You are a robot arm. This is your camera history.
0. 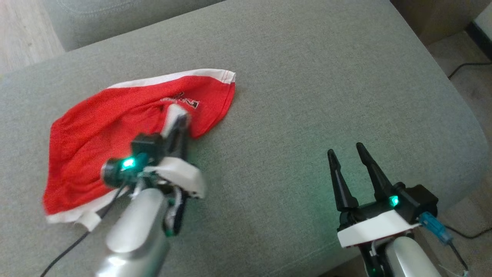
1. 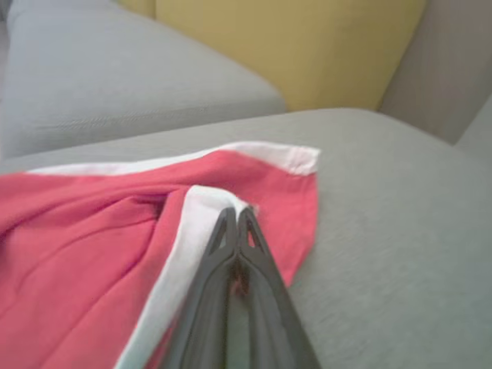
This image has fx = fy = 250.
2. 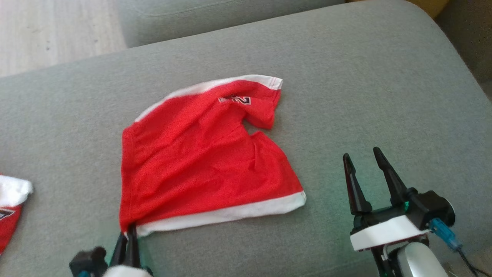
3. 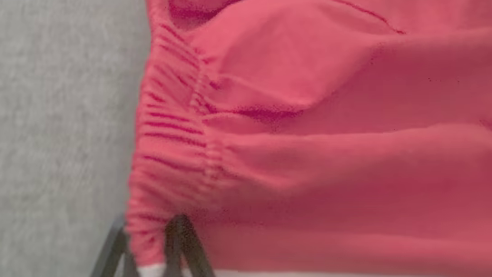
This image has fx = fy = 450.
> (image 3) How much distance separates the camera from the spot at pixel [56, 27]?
Somewhere near 0.151 m.
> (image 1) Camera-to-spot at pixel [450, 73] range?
Somewhere near 0.637 m.
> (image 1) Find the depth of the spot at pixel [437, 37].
The depth is 0.636 m.
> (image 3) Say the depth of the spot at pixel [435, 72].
0.171 m from the camera.
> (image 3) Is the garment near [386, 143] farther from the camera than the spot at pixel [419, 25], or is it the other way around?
That would be the spot at pixel [419, 25].
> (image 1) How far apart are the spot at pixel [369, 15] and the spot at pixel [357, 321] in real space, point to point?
Around 0.619 m, point to point.
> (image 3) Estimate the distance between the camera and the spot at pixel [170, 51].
Around 0.129 m.
